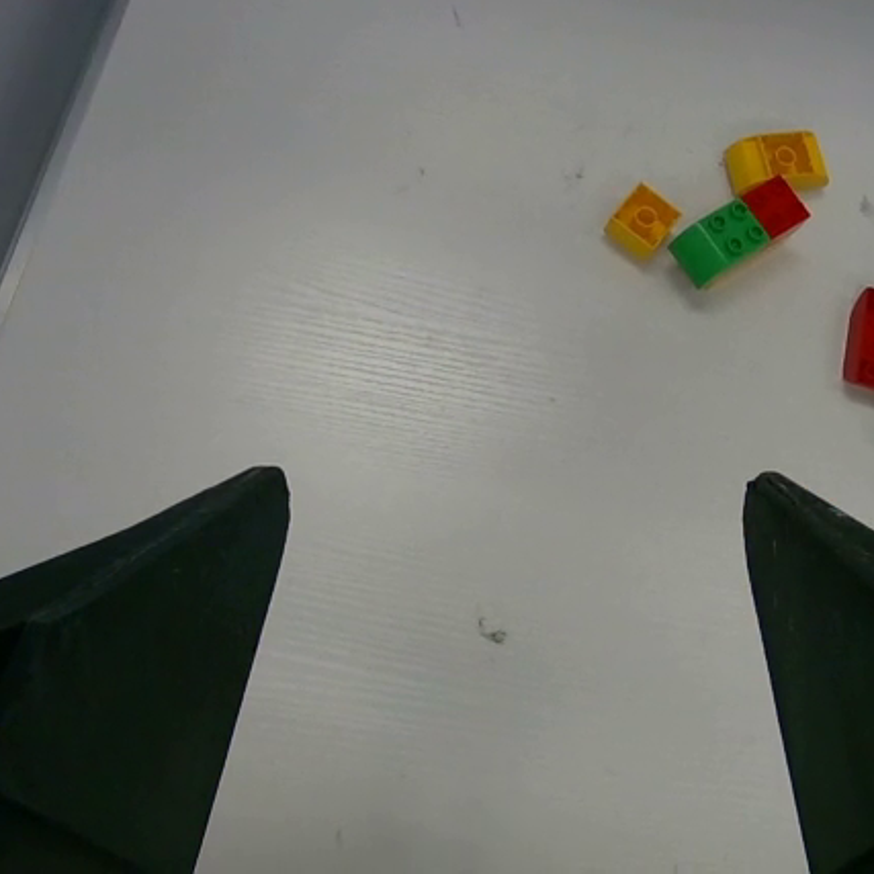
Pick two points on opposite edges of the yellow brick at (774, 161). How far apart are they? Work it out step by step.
True size ≈ 6.0 cm
Edges: (725, 166), (821, 158)
Size in the image = sqrt((821 - 725)^2 + (166 - 158)^2) = 96 px
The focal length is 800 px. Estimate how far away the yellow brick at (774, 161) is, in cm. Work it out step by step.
Distance from the camera = focal length * true size / size in the image = 800 * 6.0 / 96 = 50.0 cm
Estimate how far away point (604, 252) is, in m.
0.477
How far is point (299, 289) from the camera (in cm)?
44.3
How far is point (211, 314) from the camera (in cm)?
43.2
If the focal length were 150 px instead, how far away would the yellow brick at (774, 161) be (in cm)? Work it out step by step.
Distance from the camera = focal length * true size / size in the image = 150 * 6.0 / 96 = 9.4 cm
